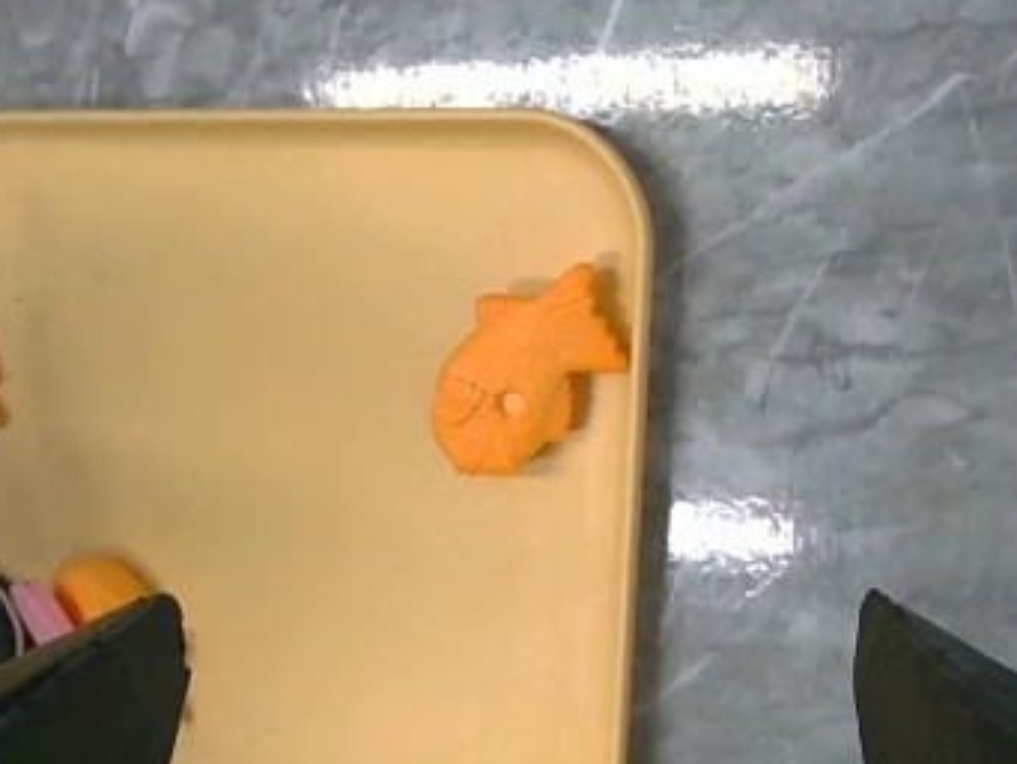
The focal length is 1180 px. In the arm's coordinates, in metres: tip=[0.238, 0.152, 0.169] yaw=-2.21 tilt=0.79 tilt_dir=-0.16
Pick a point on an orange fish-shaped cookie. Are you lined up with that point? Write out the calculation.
Orange fish-shaped cookie: at (502, 401)
Spot straight below the gripper: (810, 442)
Error right in the picture ≈ -0.075 m
Error up in the picture ≈ 0.009 m
Picture right, in the arm's axes = (cos(yaw), sin(yaw)) = (cos(-2.21), sin(-2.21)) = (-0.597, -0.803)
Picture up, in the arm's axes = (-sin(yaw), cos(yaw)) = (0.803, -0.597)
Move = error right × picture right + error up × picture up = -0.075 × (-0.597, -0.803) + 0.009 × (0.803, -0.597) = (0.052, 0.055) m
Goal = tip + move = (0.238, 0.152) + (0.052, 0.055) = (0.290, 0.207) m
Distance to move = √(0.052² + 0.055²) = 0.076 m
Lined up (within 0.02 m)? 0.076 ≥ 0.02, so no
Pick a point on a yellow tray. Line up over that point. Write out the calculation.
Yellow tray: at (222, 296)
Spot straight below the gripper: (810, 442)
Error right in the picture ≈ -0.176 m
Error up in the picture ≈ 0.034 m
Picture right, in the arm's axes = (cos(yaw), sin(yaw)) = (cos(-2.21), sin(-2.21)) = (-0.597, -0.803)
Picture up, in the arm's axes = (-sin(yaw), cos(yaw)) = (0.803, -0.597)
Move = error right × picture right + error up × picture up = -0.176 × (-0.597, -0.803) + 0.034 × (0.803, -0.597) = (0.132, 0.121) m
Goal = tip + move = (0.238, 0.152) + (0.132, 0.121) = (0.370, 0.273) m
Distance to move = √(0.132² + 0.121²) = 0.179 m
Lined up to begin with (within 0.02 m)? 0.179 ≥ 0.02, so no
